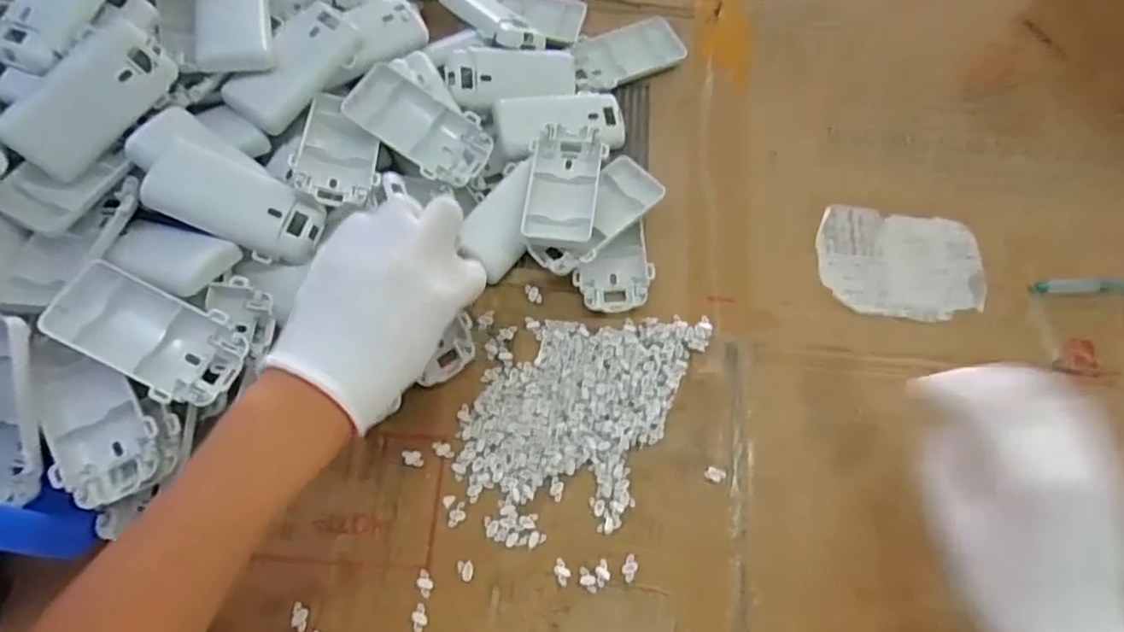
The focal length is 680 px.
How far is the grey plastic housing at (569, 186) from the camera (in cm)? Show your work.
Edge pixels: (582, 128), (559, 248)
Actual span: about 8.3 cm
Apparent span = sqrt((582 - 559)^2 + (248 - 128)^2) = 122 px
Distance = focal length * actual span / apparent span = 680 * 8.3 / 122 = 46.3 cm
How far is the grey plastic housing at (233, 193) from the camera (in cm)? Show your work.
Edge pixels: (148, 169), (320, 239)
Actual span: about 11.0 cm
Apparent span = sqrt((320 - 148)^2 + (239 - 169)^2) = 186 px
Distance = focal length * actual span / apparent span = 680 * 11.0 / 186 = 40.2 cm
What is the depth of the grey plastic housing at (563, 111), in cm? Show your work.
Edge pixels: (497, 131), (623, 118)
Actual span: about 9.2 cm
Apparent span = sqrt((623 - 497)^2 + (131 - 118)^2) = 127 px
Distance = focal length * actual span / apparent span = 680 * 9.2 / 127 = 49.3 cm
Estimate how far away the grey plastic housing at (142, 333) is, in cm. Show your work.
Edge pixels: (62, 288), (232, 383)
Actual span: about 10.5 cm
Apparent span = sqrt((232 - 62)^2 + (383 - 288)^2) = 195 px
Distance = focal length * actual span / apparent span = 680 * 10.5 / 195 = 36.6 cm
